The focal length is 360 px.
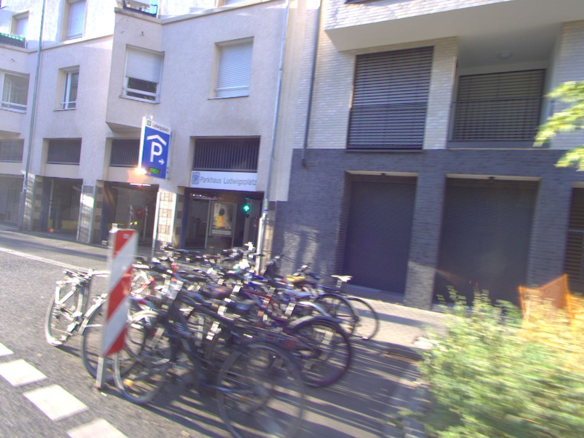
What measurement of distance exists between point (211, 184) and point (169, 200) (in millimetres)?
1609

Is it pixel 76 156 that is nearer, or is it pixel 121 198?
pixel 76 156

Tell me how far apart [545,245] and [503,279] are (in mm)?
1149

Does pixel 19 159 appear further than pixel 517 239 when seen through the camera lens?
Yes

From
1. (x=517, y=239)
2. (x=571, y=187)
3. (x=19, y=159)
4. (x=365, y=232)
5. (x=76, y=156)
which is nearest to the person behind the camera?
(x=571, y=187)

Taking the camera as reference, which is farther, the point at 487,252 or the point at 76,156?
the point at 76,156

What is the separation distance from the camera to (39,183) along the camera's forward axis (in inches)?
589

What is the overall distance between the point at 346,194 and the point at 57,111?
1244 centimetres

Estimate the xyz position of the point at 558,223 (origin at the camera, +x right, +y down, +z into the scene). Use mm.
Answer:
(5012, 90, 6889)

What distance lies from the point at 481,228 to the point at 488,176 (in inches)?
43.8

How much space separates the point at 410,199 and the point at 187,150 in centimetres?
679

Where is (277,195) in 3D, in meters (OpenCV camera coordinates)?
(-0.40, -0.61, 9.64)

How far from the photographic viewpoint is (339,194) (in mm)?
8885

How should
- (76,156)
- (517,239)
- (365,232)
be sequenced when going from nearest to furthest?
(517,239) → (365,232) → (76,156)

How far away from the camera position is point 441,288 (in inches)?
326

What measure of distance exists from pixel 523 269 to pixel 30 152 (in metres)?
17.8

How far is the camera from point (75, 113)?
13.8 meters

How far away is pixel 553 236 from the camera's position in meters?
6.92

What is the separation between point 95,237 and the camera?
13140 millimetres

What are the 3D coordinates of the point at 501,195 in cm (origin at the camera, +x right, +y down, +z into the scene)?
(450, -48, 788)

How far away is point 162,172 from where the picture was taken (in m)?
11.1

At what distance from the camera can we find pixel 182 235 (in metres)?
11.5

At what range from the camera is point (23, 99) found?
18.0m
